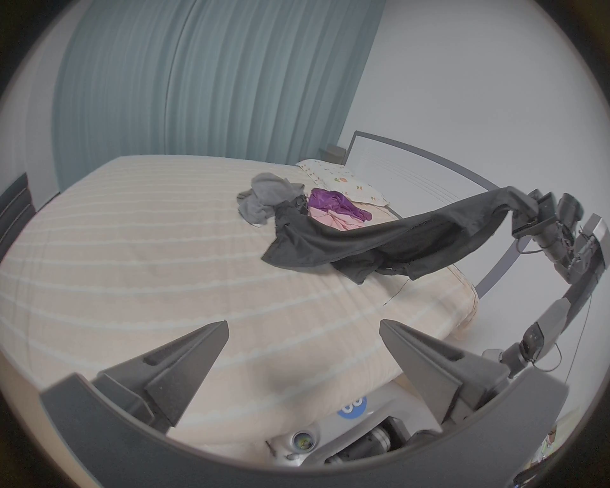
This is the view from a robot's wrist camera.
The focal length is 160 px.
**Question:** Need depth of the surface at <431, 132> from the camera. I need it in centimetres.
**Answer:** around 69.3 centimeters

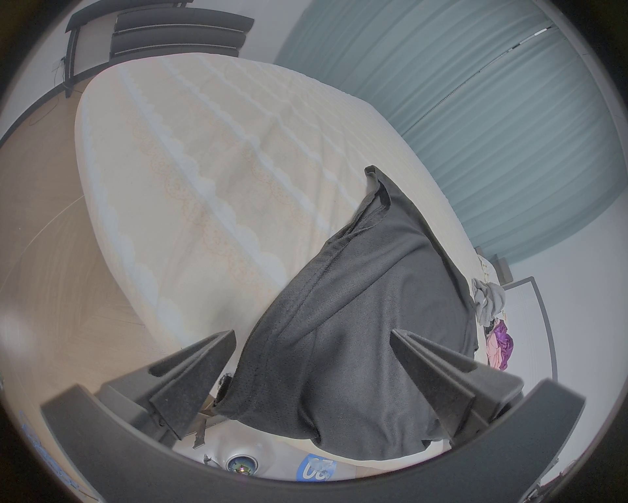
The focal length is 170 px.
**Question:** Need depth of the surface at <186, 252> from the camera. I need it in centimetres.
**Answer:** around 9.6 centimeters

